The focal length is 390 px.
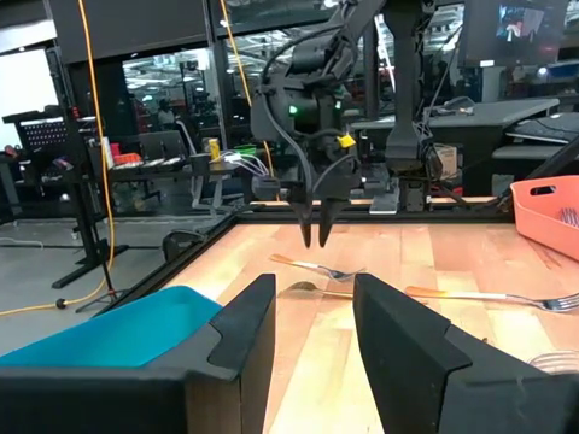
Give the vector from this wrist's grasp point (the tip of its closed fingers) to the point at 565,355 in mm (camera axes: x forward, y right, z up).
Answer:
(247, 243, -105)

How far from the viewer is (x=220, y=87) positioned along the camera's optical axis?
11.389 ft

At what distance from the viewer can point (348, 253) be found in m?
0.624

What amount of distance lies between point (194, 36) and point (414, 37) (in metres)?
3.236

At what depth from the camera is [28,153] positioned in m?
2.331

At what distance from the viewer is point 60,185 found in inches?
95.87

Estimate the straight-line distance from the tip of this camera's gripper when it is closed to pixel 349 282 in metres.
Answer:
0.432

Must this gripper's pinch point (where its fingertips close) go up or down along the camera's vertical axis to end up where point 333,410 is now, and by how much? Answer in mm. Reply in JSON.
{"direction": "down", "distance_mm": 139}

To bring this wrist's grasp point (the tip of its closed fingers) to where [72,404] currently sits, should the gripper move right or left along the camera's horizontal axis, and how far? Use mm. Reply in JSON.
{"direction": "left", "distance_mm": 27}

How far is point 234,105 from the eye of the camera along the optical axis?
3.537 meters

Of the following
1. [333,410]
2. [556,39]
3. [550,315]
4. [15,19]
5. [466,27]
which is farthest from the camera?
[15,19]

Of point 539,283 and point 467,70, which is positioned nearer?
point 539,283

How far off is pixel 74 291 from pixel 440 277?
266.4 cm

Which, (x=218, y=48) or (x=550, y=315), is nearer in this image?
(x=550, y=315)

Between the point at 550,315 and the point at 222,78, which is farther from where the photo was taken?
the point at 222,78

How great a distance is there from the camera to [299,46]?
51.3 centimetres

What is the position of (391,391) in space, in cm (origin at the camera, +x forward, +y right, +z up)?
(8.0, 2.1, -3.6)

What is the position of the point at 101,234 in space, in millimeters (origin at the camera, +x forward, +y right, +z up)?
(3357, -1644, -153)

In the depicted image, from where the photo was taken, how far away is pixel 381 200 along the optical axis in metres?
0.800

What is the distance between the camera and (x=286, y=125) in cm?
45.8

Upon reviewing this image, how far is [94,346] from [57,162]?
223.3cm

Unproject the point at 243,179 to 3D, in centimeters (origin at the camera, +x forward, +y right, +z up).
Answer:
(236.7, -28.3, 23.0)

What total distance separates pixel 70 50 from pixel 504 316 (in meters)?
3.936

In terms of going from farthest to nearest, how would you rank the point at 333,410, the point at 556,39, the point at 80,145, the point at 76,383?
the point at 80,145, the point at 556,39, the point at 333,410, the point at 76,383

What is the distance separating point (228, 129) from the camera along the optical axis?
3.555 m

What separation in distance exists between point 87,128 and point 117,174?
0.989 ft

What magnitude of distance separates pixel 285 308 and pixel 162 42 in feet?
11.739
